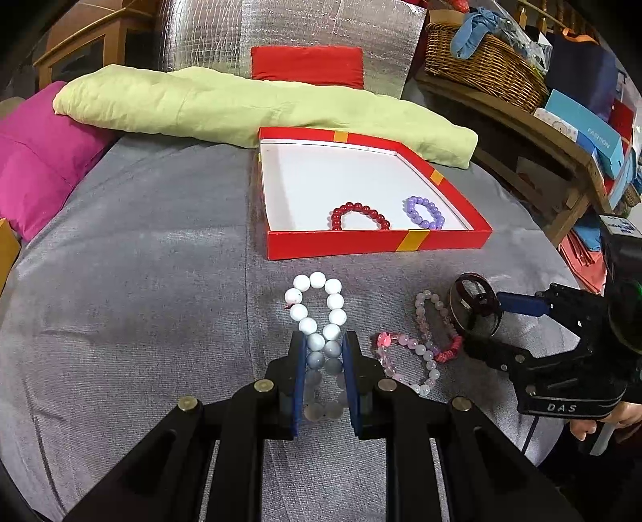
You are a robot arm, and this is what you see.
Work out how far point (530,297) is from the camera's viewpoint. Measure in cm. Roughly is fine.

16

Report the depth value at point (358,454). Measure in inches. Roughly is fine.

5

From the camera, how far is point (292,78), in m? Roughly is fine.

0.65

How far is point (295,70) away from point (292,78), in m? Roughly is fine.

0.04

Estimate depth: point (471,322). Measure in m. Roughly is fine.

0.19

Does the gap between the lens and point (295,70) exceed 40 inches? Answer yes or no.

No

